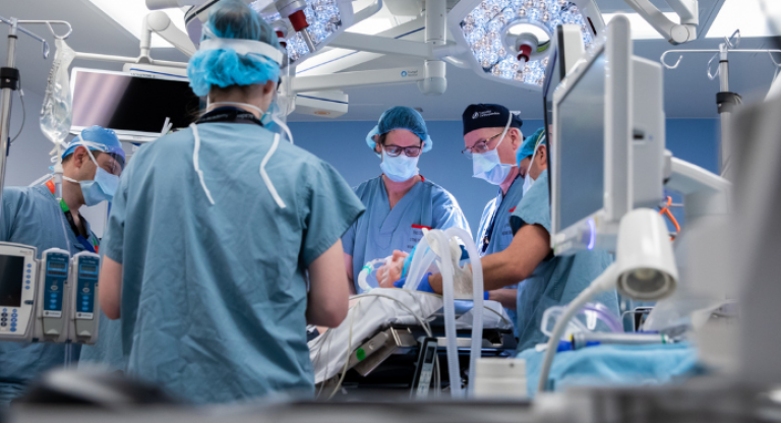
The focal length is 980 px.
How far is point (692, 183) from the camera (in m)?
1.794
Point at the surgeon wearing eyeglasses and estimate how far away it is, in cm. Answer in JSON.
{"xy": [500, 173], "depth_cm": 356.3}
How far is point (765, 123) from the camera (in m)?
1.356
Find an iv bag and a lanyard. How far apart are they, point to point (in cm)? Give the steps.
Iv bag: at (58, 96), depth ≈ 320.7 cm
Lanyard: at (72, 224), depth ≈ 351.5 cm
Offset across the image ≈ 42.5 cm
Depth offset = 351.5 - 320.7 = 30.8 cm
Distance = √(offset across the image² + depth offset²) = √(42.5² + 30.8²) = 52.5 cm
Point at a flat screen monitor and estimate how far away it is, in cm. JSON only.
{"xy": [593, 146], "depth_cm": 185.6}
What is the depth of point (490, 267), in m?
2.405
